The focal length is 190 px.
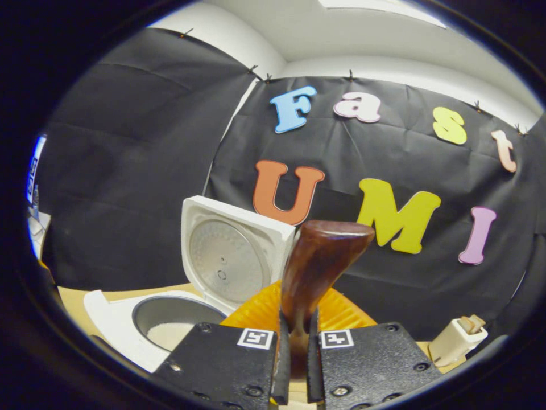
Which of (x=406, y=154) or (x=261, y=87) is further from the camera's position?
(x=261, y=87)

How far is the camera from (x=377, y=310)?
0.561 meters

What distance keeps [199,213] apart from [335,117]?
0.821 m

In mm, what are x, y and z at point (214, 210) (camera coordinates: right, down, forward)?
(-83, 9, 253)

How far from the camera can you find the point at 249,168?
0.850 meters

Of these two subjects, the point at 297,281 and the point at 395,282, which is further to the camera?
the point at 395,282

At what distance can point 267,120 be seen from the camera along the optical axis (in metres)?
0.883

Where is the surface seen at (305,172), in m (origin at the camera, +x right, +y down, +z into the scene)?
(0.136, -0.158, 0.758)

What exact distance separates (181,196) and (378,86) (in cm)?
123.3

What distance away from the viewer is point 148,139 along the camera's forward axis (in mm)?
767

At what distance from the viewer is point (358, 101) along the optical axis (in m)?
0.727

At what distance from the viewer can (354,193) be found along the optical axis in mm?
687

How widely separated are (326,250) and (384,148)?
2.651 feet

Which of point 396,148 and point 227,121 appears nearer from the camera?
point 396,148

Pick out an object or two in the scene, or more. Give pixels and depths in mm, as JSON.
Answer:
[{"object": "dark brown carved wooden spoon", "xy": [312, 273], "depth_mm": 71}]

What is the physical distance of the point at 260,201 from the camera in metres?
0.802

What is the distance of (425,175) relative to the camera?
22.44 inches

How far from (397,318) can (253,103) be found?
4.746 feet
